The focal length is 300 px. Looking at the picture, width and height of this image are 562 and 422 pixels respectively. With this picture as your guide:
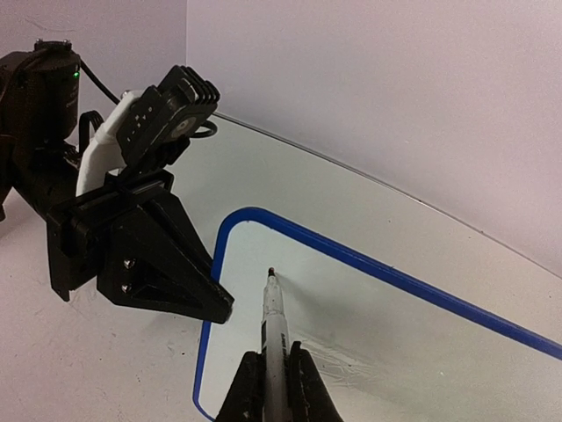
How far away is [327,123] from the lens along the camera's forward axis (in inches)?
24.80

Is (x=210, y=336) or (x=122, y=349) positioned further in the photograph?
(x=122, y=349)

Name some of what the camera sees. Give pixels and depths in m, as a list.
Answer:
- white marker (277, 325): 0.104 m

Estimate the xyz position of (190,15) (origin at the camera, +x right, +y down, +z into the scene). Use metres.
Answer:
(-0.227, -0.527, 0.677)

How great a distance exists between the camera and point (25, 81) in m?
0.128

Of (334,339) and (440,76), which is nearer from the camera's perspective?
(334,339)

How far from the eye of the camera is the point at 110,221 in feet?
0.472

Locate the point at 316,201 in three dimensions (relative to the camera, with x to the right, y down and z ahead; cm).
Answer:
(7.2, -1.6, 51.0)

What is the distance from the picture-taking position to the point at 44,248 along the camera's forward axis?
0.360 metres

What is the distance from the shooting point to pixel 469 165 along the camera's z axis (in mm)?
489

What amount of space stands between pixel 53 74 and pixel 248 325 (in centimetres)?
19.2

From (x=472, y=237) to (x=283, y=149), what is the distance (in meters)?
0.427

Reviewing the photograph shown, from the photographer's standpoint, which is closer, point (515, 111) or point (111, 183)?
point (111, 183)

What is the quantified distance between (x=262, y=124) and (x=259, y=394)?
0.709m

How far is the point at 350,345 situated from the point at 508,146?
50.6 centimetres

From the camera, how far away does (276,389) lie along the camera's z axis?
0.246 ft

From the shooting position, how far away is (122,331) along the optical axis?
0.965 feet

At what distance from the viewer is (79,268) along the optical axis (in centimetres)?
14.4
